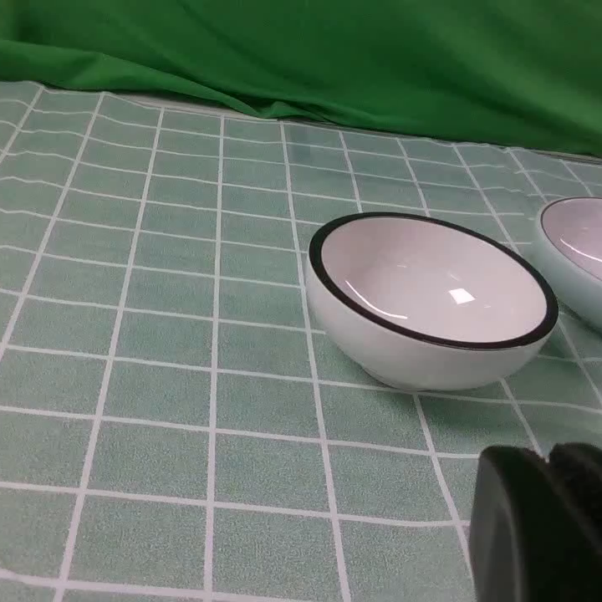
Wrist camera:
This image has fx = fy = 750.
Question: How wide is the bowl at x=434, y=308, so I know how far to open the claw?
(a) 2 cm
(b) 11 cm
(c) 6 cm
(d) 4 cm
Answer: b

